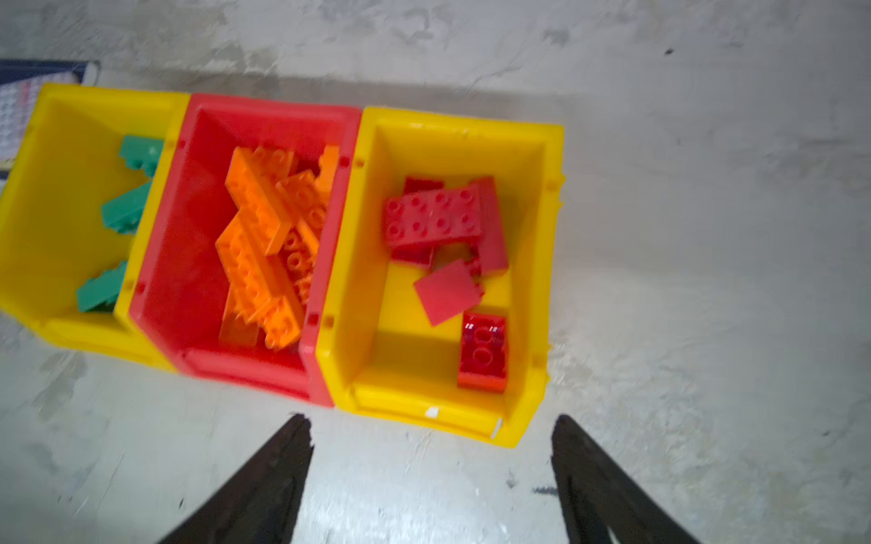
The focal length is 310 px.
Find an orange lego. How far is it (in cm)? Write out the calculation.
Pixel: (249, 184)
Endpoints: (237, 147), (285, 238)
Size in the image = sqrt((285 - 237)^2 + (238 - 147)^2) = 103 px
Real size: about 6.7 cm
Depth = focal length * real size / size in the image = 310 * 6.7 / 103 = 20.2 cm
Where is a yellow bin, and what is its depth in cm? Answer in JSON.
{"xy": [388, 359], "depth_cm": 23.4}
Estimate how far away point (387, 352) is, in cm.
23.5
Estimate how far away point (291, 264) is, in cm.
23.2
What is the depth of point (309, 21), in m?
0.298
